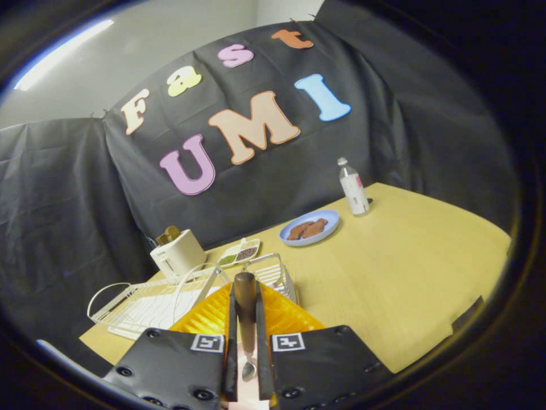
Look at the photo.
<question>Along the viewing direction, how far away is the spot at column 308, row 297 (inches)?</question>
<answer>12.1</answer>
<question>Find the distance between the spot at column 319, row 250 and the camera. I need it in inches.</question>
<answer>18.2</answer>
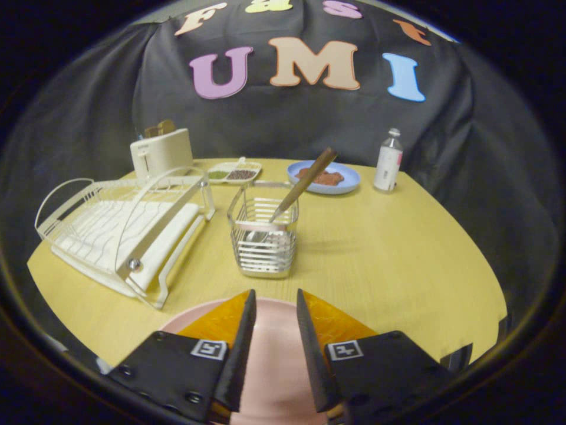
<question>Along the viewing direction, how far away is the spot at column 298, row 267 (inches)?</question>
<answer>10.4</answer>
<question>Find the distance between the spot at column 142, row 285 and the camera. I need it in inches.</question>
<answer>7.2</answer>
